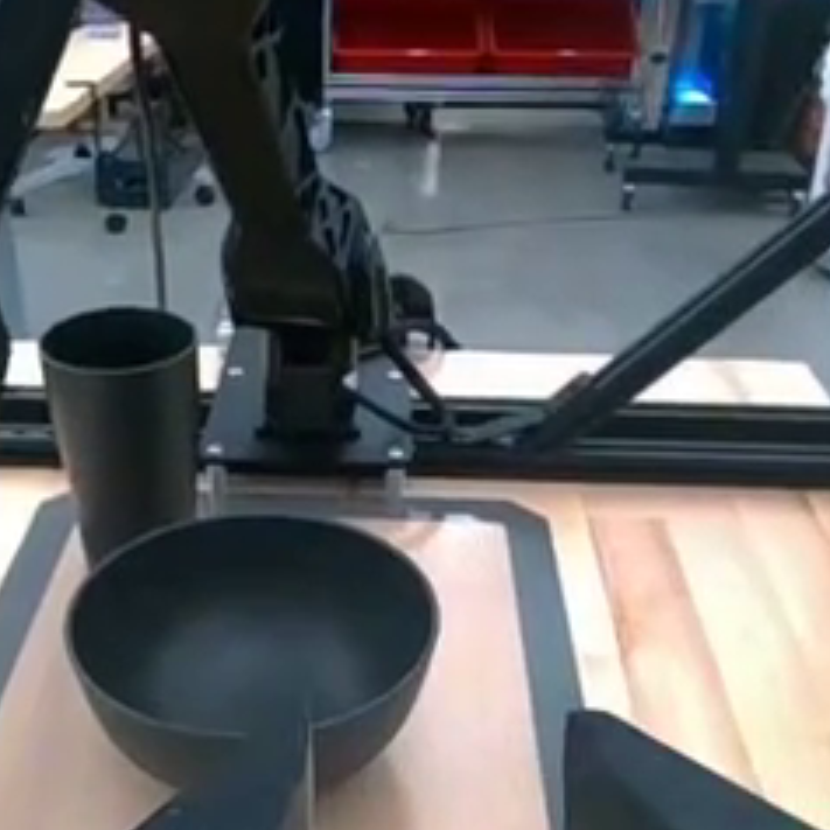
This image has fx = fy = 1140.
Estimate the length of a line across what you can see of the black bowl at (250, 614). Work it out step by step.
Physical size ≈ 14.6 cm
Edge pixels: (68, 651), (432, 651)
Size in pixels = 432 - 68 = 364 px
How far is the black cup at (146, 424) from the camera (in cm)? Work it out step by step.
Physical size ≈ 6.6 cm
Edge pixels: (61, 444), (197, 413)
Size in pixels = sqrt((197 - 61)^2 + (444 - 413)^2) = 139 px
Depth = focal length * physical size / size in pixels = 1140 * 6.6 / 139 = 54.1 cm
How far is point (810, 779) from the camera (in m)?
0.489
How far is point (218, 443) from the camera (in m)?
0.681
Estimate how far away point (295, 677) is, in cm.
51.2
